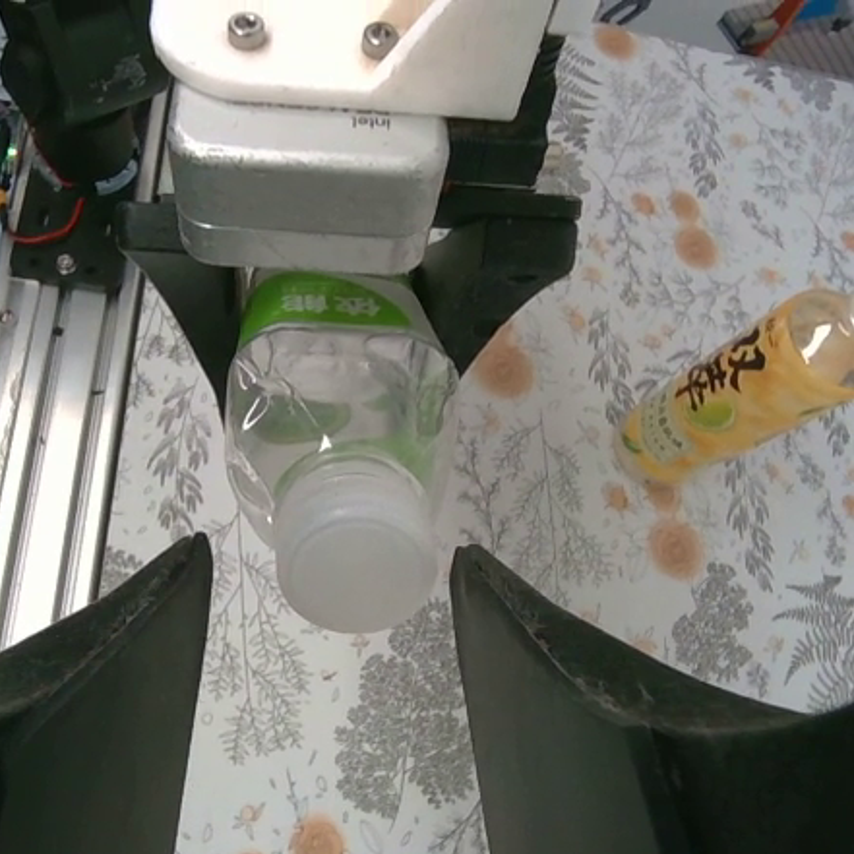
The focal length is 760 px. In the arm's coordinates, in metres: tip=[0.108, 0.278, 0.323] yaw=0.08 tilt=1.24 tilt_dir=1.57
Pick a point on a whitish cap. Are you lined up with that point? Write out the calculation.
Whitish cap: pixel (365, 562)
Where the gripper would land, going straight down: (329, 559)
Error right in the picture ~ 0.007 m
Error up in the picture ~ -0.001 m
Picture right, in the arm's axes = (cos(yaw), sin(yaw)) = (cos(0.08), sin(0.08)) = (0.997, 0.080)
Picture up, in the arm's axes = (-sin(yaw), cos(yaw)) = (-0.080, 0.997)
Move = error right * picture right + error up * picture up = 0.007 * (0.997, 0.080) + (-0.001) * (-0.080, 0.997) = (0.007, 0.000) m
Goal = tip + move = (0.108, 0.278) + (0.007, 0.000) = (0.115, 0.278) m
Length of the move = sqrt(0.007**2 + 0.000**2) = 0.007 m
Lined up (within 0.02 m)? 0.007 < 0.02, so yes
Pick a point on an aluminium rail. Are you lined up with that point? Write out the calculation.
Aluminium rail: pixel (45, 427)
Where the gripper would land, going straight down: (329, 559)
Error right in the picture ~ -0.112 m
Error up in the picture ~ 0.148 m
Picture right, in the arm's axes = (cos(yaw), sin(yaw)) = (cos(0.08), sin(0.08)) = (0.997, 0.080)
Picture up, in the arm's axes = (-sin(yaw), cos(yaw)) = (-0.080, 0.997)
Move = error right * picture right + error up * picture up = -0.112 * (0.997, 0.080) + 0.148 * (-0.080, 0.997) = (-0.124, 0.139) m
Goal = tip + move = (0.108, 0.278) + (-0.124, 0.139) = (-0.016, 0.417) m
Length of the move = sqrt((-0.124)**2 + 0.139**2) = 0.186 m
Lined up (within 0.02 m)? 0.186 >= 0.02, so no
